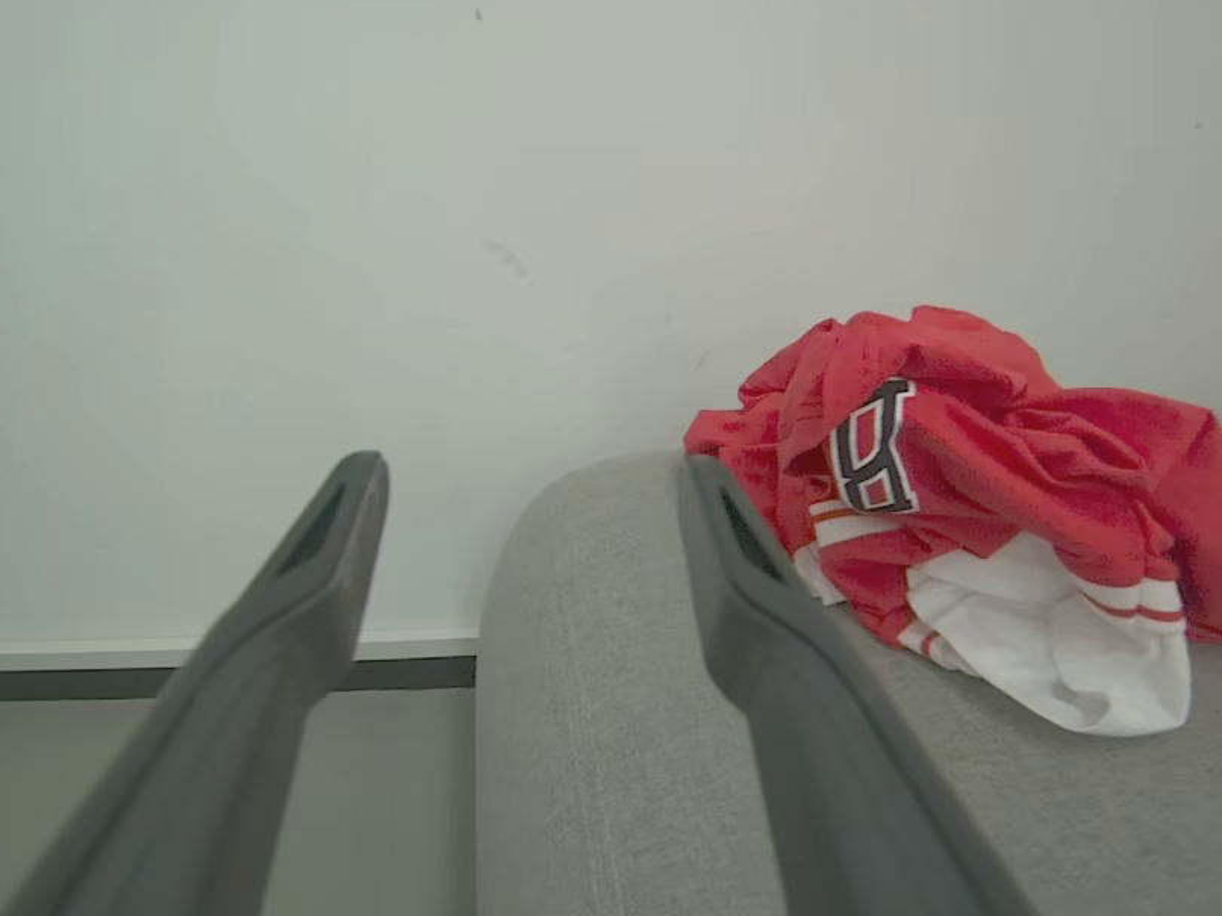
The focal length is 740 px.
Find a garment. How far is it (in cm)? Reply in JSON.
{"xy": [1018, 517], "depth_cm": 24.3}
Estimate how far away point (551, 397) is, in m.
0.604
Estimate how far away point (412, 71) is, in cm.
48.8
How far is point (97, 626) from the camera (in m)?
0.676
